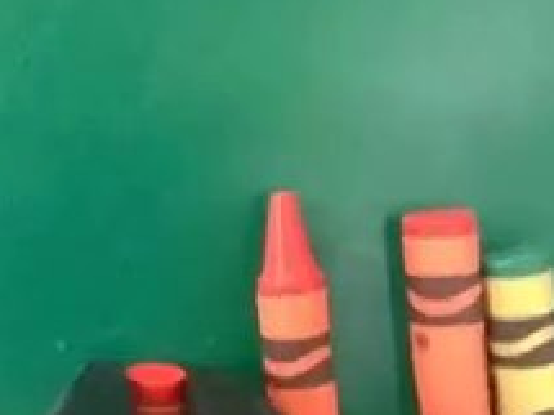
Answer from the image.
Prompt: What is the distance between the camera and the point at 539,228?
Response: 11.6 centimeters.

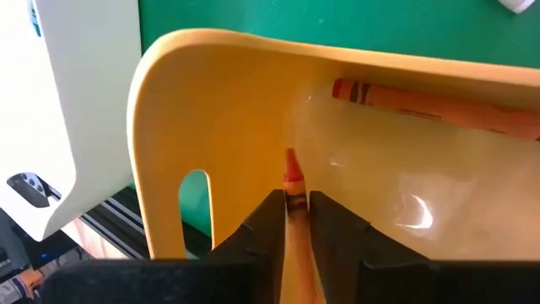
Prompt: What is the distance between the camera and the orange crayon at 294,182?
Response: 9.8 centimeters.

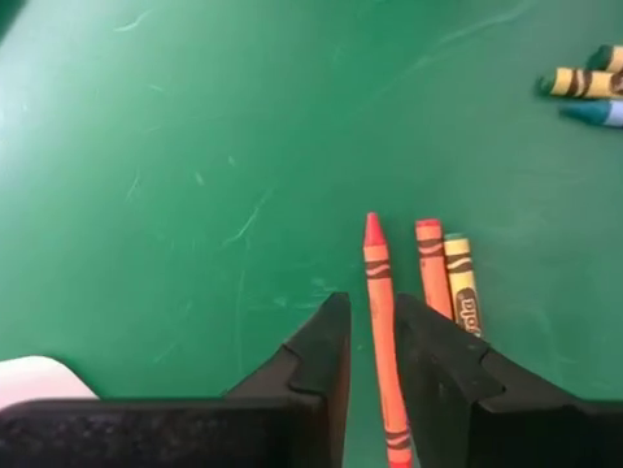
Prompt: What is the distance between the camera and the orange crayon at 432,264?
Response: 14.3 centimeters.

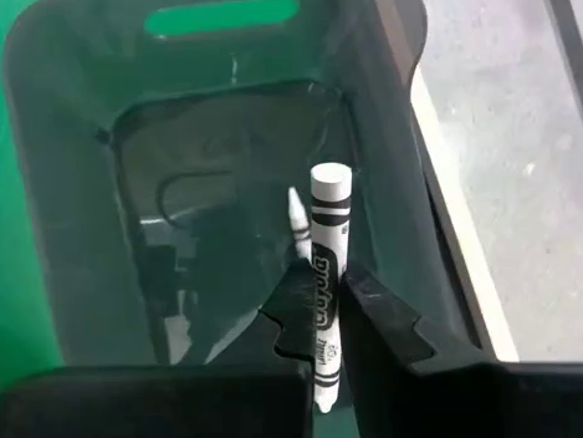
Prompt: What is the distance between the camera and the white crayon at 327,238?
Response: 9.4 centimeters.

